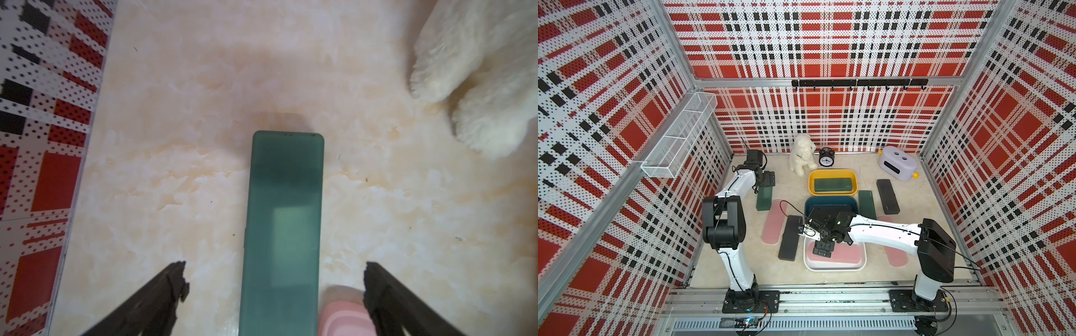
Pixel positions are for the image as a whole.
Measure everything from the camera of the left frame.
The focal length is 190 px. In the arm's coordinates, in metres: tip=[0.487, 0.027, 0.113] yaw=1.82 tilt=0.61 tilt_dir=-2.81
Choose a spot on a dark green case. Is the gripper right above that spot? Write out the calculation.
Dark green case: pixel (284, 203)
Going straight down, the gripper lands at: (277, 237)
Offset right in the picture ≈ 0.006 m
Offset up in the picture ≈ 0.029 m
Picture right, in the arm's axes = (cos(yaw), sin(yaw)) = (cos(1.82), sin(1.82)) = (-0.247, 0.969)
Picture up, in the arm's axes = (-sin(yaw), cos(yaw)) = (-0.969, -0.247)
Move = offset right * picture right + offset up * picture up = 0.006 * (-0.247, 0.969) + 0.029 * (-0.969, -0.247) = (-0.030, -0.001) m
New position = tip + move = (0.487, 0.027) + (-0.030, -0.001) = (0.457, 0.026) m
Distance to move = sqrt((-0.030)^2 + (-0.001)^2) = 0.030 m
Lined up (within 0.02 m)? 0.030 >= 0.02, so no
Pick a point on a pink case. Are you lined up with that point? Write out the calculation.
Pink case: pixel (343, 317)
Going straight down, the gripper lands at: (277, 237)
Offset right in the picture ≈ 0.058 m
Offset up in the picture ≈ -0.065 m
Picture right, in the arm's axes = (cos(yaw), sin(yaw)) = (cos(1.82), sin(1.82)) = (-0.247, 0.969)
Picture up, in the arm's axes = (-sin(yaw), cos(yaw)) = (-0.969, -0.247)
Move = offset right * picture right + offset up * picture up = 0.058 * (-0.247, 0.969) + (-0.065) * (-0.969, -0.247) = (0.049, 0.072) m
New position = tip + move = (0.487, 0.027) + (0.049, 0.072) = (0.536, 0.099) m
Distance to move = sqrt(0.049^2 + 0.072^2) = 0.087 m
Lined up (within 0.02 m)? 0.087 >= 0.02, so no
